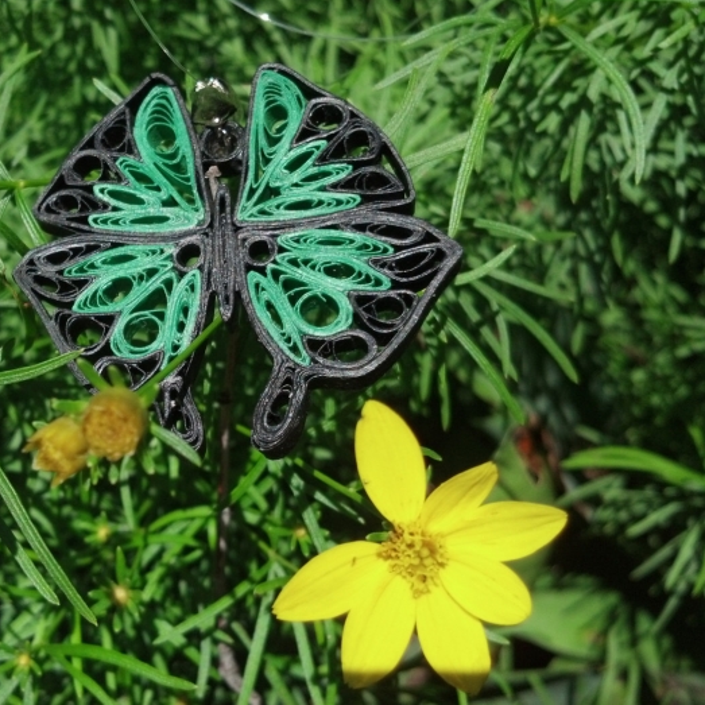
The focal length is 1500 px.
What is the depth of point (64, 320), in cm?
21.9
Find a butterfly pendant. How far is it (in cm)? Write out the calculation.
Position in the image: (241, 251)
Edge pixels: (31, 251), (460, 255)
Span in pixels = √((460 - 31)² + (255 - 251)²) = 429 px
Actual span ≈ 6.4 cm
Depth = focal length · actual span / span in pixels = 1500 · 6.4 / 429 = 22.4 cm
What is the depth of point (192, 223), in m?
0.226
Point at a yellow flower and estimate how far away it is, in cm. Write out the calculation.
Position in the image: (421, 564)
Edge pixels: (364, 685), (475, 467)
Span in pixels = √((475 - 364)² + (685 - 467)²) = 245 px
Actual span ≈ 3.6 cm
Depth = focal length · actual span / span in pixels = 1500 · 3.6 / 245 = 22.0 cm
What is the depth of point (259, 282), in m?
0.219
